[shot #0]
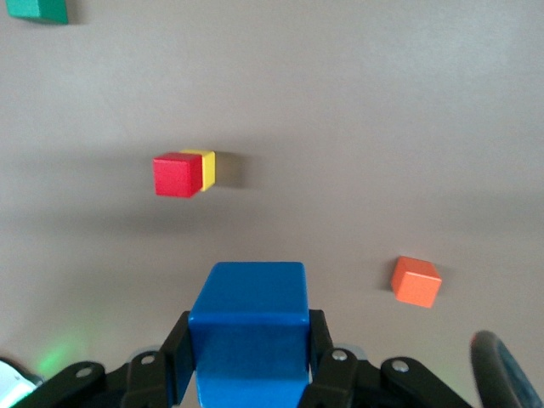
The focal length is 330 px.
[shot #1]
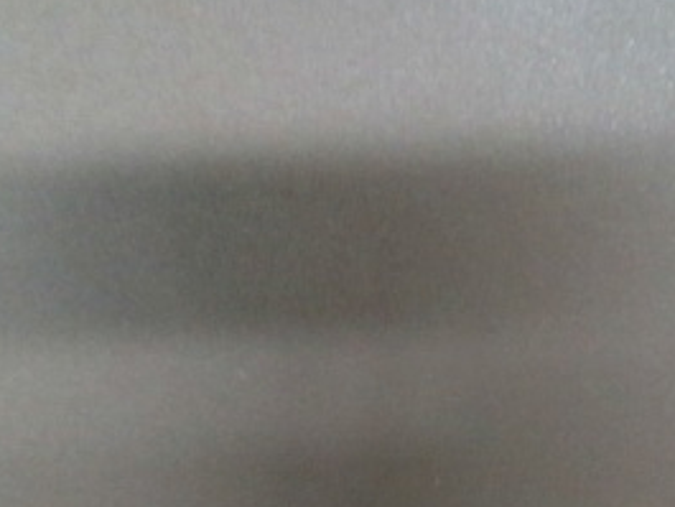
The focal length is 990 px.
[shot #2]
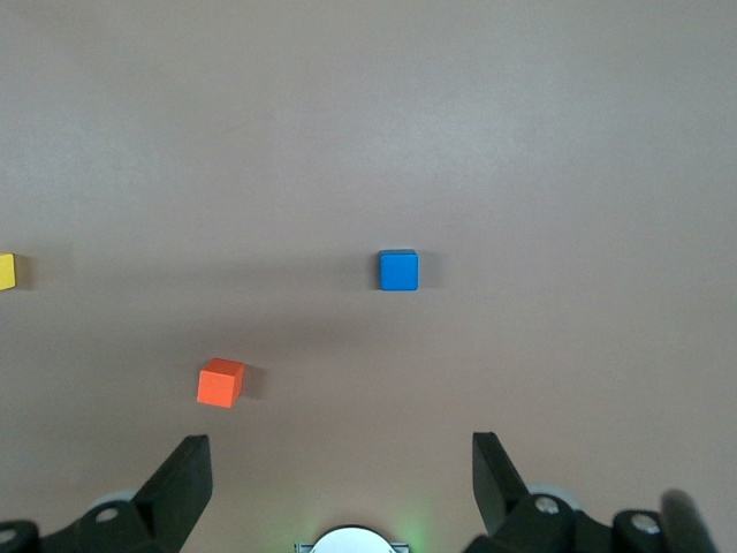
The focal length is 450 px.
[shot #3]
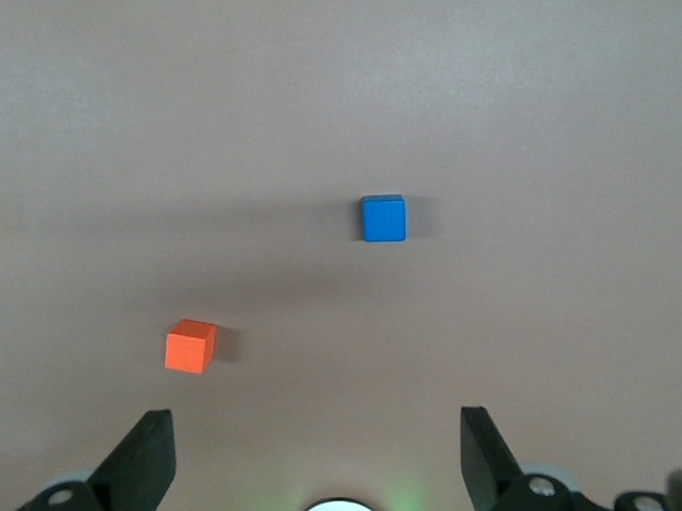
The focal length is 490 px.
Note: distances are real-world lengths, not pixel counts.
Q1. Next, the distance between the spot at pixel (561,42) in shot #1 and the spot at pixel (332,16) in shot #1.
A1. 36 millimeters

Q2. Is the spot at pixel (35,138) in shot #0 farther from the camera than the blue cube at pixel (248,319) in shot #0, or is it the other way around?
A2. the spot at pixel (35,138) in shot #0

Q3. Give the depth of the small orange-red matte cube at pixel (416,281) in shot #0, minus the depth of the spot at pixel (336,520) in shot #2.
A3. -258 millimeters

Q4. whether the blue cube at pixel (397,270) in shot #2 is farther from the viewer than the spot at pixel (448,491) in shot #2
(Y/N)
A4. N

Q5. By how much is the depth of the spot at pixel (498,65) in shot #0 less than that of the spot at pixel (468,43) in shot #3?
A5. 158 millimeters

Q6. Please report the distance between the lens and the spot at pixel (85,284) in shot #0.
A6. 622 millimeters

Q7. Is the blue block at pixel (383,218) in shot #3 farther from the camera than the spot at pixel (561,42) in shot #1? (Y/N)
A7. Y

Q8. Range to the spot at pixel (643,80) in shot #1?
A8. 155 millimeters

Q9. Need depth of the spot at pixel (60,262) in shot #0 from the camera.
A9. 616 millimeters

